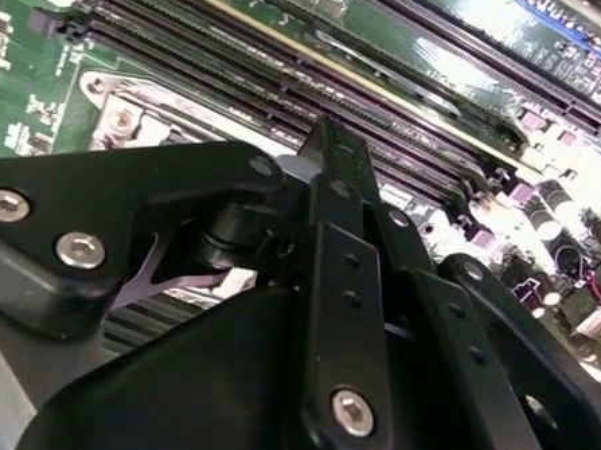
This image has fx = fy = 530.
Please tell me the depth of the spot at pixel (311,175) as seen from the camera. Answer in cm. 13.0
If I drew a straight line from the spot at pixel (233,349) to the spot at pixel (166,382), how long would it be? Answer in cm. 1.2
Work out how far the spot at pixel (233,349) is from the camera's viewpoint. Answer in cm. 7.6
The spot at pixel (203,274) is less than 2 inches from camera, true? Nope
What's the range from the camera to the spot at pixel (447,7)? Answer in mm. 154
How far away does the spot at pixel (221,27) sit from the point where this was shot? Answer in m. 0.154
